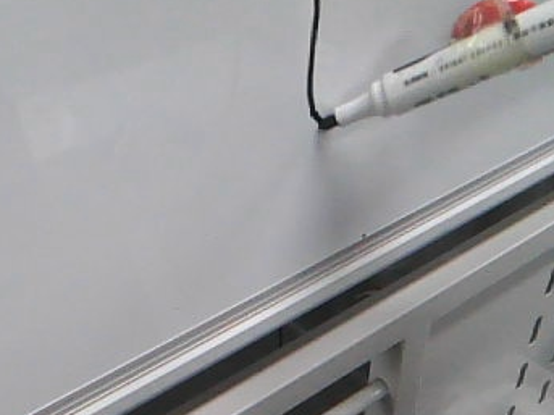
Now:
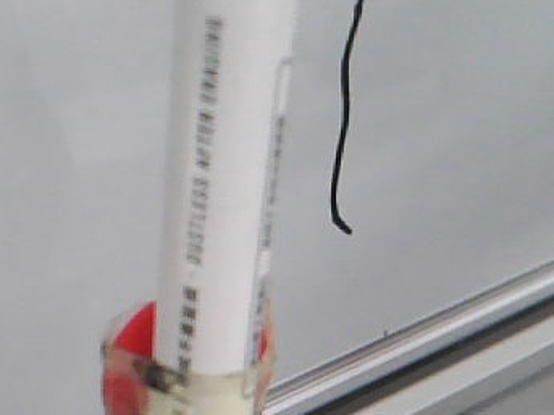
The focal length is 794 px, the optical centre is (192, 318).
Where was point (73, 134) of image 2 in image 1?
[70, 15]
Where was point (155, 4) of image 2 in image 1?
out of view
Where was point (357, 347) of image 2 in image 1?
[339, 250]
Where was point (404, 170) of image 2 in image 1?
[370, 63]
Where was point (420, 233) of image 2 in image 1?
[389, 129]
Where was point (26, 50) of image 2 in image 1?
out of view
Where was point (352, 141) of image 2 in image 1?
[322, 31]
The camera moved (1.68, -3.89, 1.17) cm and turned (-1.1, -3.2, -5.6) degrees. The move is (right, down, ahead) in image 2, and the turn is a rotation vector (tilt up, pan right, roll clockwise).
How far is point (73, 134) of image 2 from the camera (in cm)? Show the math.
Match in image 1: (70, 15)
Lens distortion: small
Without the rotation = (70, 15) rotated by (1.1, 3.2, 5.6) degrees = (145, -9)
Parallax in y = -9 - 134 = -143 px
Pixels from centre = -9 - 318 = -327 px
Depth = (focal length · move down - pixels from centre · move ahead) / parallax = (794 · (-3.89) - (-327) · 1.17) / (-143) = (-3088.66 - (-382.59)) / (-143) = -2706.07 / (-143) = 18.9 cm
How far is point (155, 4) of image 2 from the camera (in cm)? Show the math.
Match in image 1: out of view, so can't triangulate
Depth ≈ 18.4 cm
